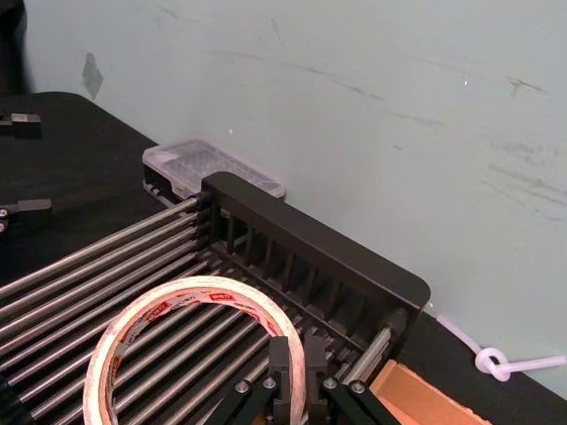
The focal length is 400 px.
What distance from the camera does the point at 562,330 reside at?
0.30m

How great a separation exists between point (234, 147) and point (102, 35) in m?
0.31

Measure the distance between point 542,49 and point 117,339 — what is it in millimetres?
297

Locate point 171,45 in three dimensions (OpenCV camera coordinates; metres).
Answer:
(-0.141, -0.209, 0.503)

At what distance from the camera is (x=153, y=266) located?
13.50 inches

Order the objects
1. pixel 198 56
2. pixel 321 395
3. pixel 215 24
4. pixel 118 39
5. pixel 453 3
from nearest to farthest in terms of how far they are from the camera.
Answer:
pixel 321 395, pixel 453 3, pixel 215 24, pixel 198 56, pixel 118 39

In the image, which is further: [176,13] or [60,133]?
[60,133]

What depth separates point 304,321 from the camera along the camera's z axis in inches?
13.15

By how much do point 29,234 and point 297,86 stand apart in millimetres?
306

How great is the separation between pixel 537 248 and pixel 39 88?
94.5cm

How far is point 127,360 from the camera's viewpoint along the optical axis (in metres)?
0.28

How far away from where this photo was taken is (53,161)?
1.707 feet

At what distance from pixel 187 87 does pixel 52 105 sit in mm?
313

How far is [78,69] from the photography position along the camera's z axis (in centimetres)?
69.8

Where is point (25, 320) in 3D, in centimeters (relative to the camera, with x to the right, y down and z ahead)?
(-17.2, 7.2, 26.0)

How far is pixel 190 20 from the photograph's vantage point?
465 millimetres

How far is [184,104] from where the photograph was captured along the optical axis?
52.9 cm

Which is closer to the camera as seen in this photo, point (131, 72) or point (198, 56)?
point (198, 56)

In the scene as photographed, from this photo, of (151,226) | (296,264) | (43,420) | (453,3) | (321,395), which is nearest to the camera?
(321,395)

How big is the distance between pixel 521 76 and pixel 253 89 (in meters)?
0.26

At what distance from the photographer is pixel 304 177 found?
0.43 m

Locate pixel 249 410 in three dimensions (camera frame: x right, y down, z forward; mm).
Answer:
(-12, 72, 142)

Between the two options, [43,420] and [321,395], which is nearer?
[321,395]
